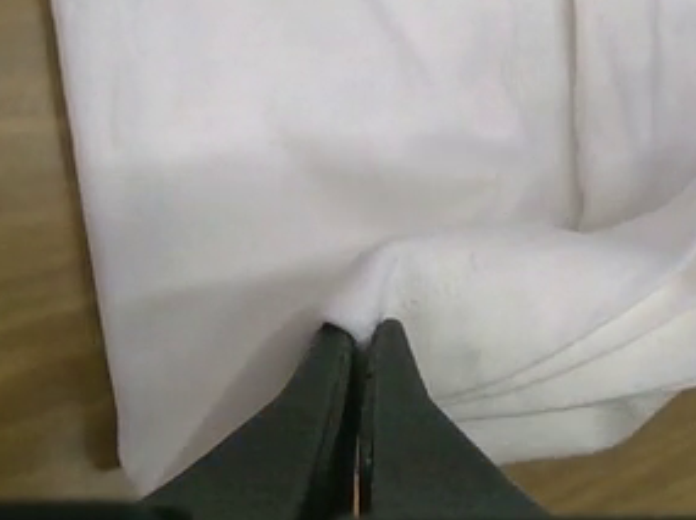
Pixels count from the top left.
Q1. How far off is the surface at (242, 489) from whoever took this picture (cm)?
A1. 8.4

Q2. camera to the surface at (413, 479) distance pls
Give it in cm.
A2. 8.6

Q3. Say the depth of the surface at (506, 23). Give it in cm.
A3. 24.2

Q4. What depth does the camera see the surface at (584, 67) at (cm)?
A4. 25.1

